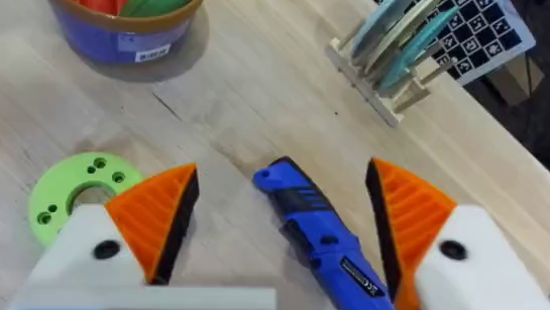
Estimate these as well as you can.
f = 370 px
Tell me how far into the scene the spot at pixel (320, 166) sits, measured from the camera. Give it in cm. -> The camera sees the spot at pixel (320, 166) at a depth of 40.4 cm.
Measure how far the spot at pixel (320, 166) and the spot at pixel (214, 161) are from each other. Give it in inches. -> The real-world distance between the spot at pixel (320, 166) and the spot at pixel (214, 161) is approximately 4.6 in.
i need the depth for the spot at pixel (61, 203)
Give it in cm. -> From the lens, the spot at pixel (61, 203) is about 28.8 cm away.
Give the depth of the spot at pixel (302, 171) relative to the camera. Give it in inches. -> Relative to the camera, the spot at pixel (302, 171) sits at a depth of 14.2 in.
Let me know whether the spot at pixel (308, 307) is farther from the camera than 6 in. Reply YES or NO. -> YES
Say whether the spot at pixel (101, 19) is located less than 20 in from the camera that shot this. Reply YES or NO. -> YES
